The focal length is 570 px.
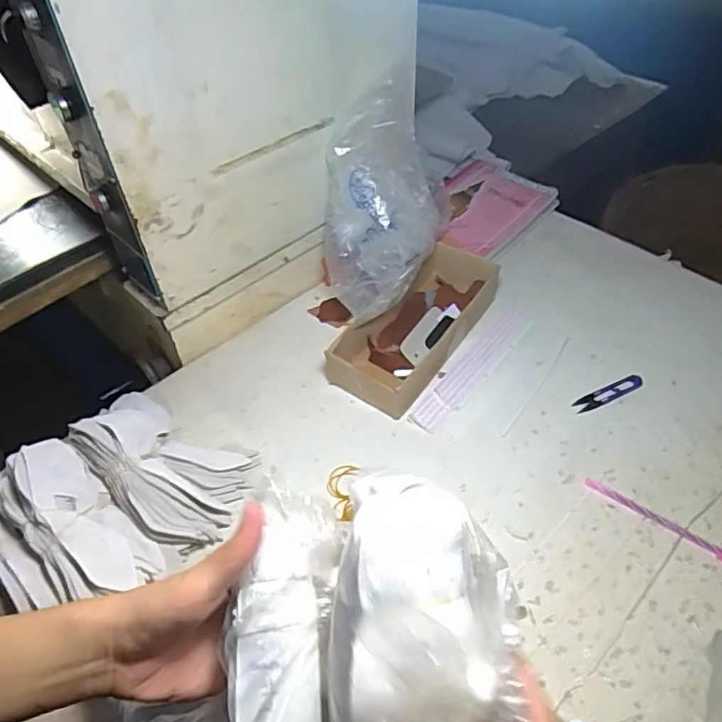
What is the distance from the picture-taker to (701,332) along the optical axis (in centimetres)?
81.9

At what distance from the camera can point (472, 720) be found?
251mm

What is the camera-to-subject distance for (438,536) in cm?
29.6

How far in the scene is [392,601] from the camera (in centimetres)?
28.6

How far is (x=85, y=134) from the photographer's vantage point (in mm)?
579

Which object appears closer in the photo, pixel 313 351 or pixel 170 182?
pixel 170 182

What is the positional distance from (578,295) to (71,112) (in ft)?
2.322

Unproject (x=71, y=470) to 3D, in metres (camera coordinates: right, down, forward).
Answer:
(-0.290, 0.109, 0.573)

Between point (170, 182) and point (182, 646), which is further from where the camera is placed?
point (170, 182)

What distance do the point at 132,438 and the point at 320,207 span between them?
1.336ft

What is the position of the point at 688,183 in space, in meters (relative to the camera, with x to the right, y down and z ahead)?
(0.872, -0.473, 1.523)

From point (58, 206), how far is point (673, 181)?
1.470 m

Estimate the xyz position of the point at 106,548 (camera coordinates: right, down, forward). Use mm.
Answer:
(-226, 167, 509)

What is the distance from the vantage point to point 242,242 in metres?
0.753

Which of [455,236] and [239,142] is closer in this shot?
[239,142]

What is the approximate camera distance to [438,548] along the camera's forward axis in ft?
0.963

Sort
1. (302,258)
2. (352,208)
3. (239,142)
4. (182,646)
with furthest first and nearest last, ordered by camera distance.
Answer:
(302,258) → (352,208) → (239,142) → (182,646)

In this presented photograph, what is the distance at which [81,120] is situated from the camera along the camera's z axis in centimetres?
56.7

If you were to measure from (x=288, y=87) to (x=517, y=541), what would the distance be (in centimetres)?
59.2

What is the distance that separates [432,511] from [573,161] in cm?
125.9

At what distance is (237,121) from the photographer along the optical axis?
665 mm

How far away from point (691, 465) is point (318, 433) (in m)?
0.446

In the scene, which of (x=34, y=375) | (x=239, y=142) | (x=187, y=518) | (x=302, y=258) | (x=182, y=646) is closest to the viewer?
(x=182, y=646)
